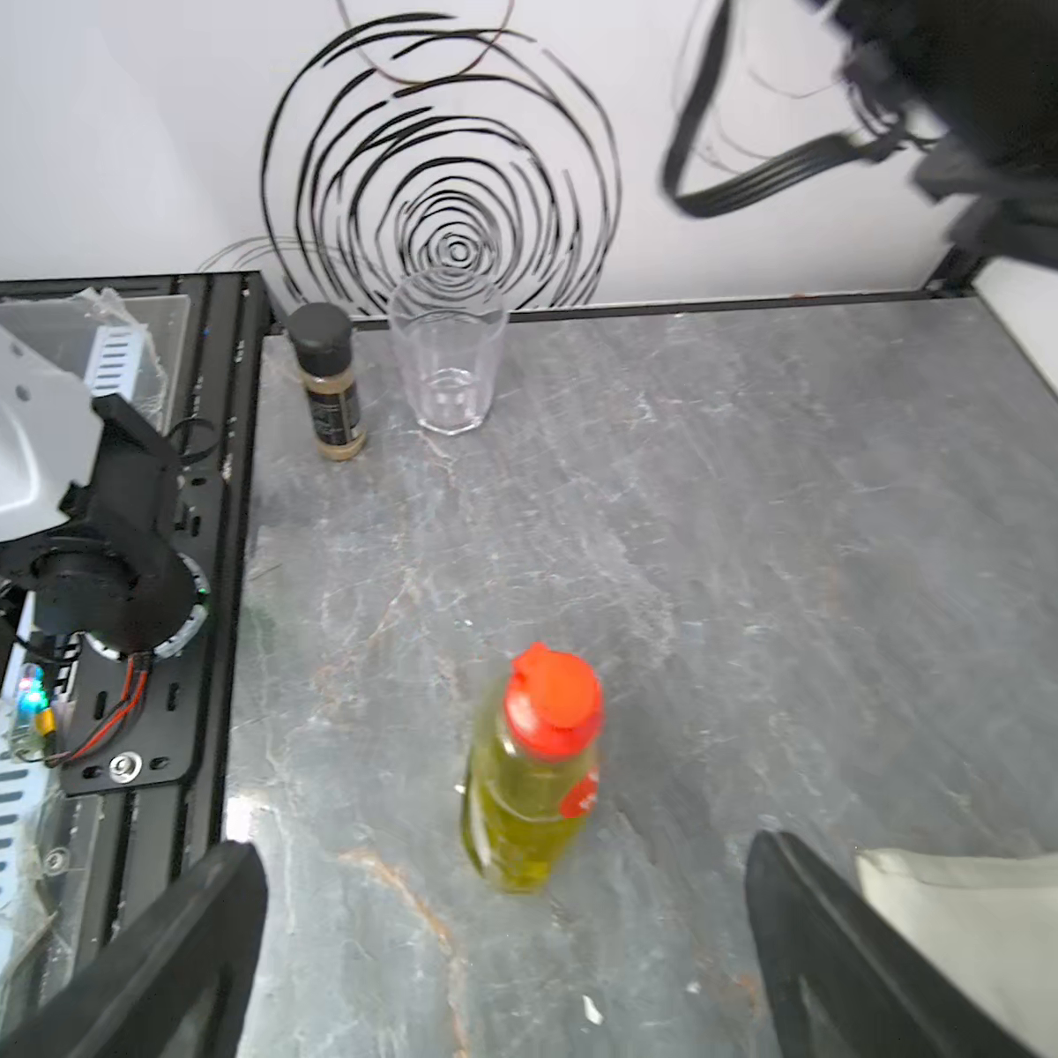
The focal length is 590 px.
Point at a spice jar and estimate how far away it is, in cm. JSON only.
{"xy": [320, 328], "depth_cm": 37.2}
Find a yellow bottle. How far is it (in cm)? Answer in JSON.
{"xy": [532, 780], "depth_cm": 18.7}
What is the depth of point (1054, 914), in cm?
24.3
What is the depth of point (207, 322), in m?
0.519
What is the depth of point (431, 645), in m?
0.386
